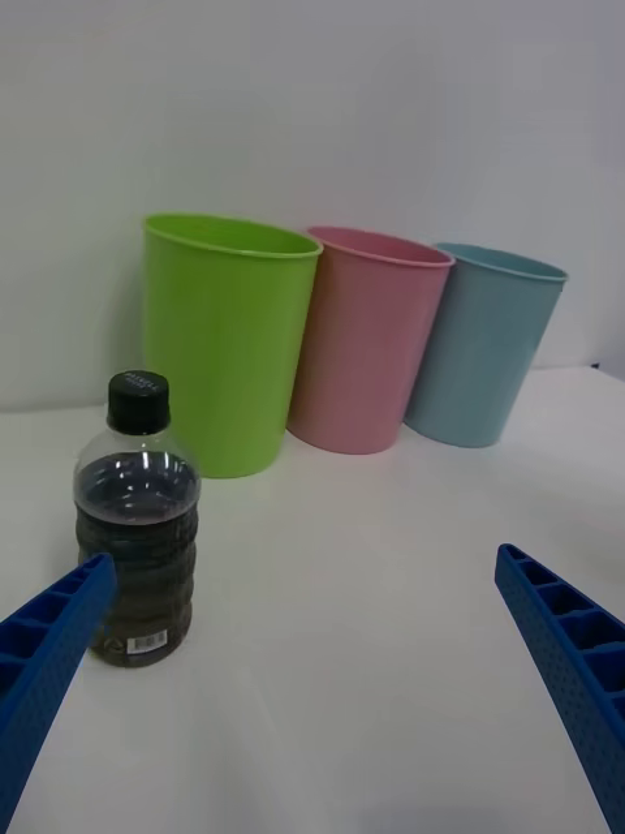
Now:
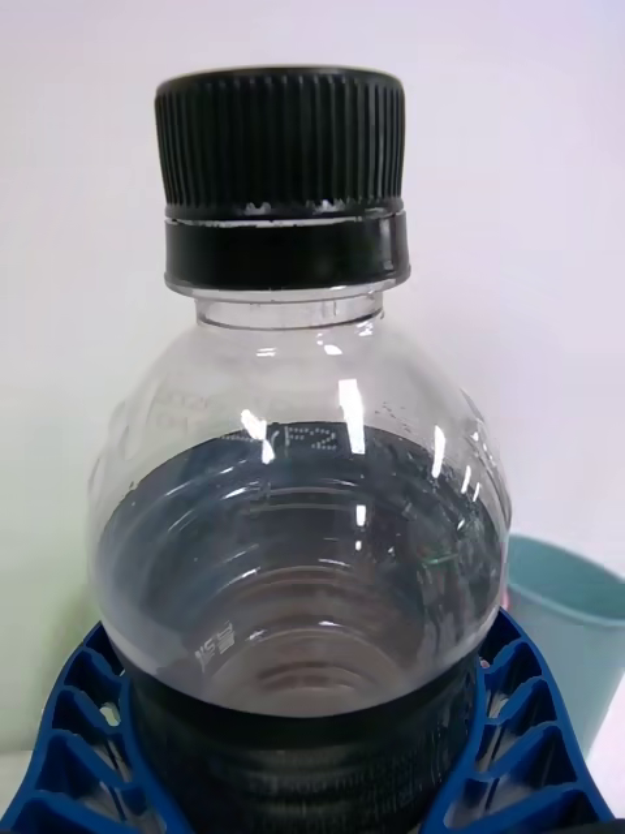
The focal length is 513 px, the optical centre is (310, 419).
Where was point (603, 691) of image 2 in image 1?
[533, 332]
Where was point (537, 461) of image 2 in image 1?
[498, 173]
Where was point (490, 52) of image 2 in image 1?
out of view
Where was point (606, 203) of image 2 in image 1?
out of view
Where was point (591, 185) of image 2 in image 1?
out of view
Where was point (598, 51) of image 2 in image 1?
out of view
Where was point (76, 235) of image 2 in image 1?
out of view
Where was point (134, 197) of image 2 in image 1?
out of view
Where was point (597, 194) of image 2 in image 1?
out of view
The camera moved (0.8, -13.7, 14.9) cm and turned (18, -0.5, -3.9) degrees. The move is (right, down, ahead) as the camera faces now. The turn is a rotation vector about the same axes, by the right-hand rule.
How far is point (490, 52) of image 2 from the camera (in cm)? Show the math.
Match in image 1: out of view, so can't triangulate
Depth ≈ 43.8 cm
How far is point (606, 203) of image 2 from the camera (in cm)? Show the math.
Match in image 1: out of view, so can't triangulate
Depth ≈ 53.1 cm
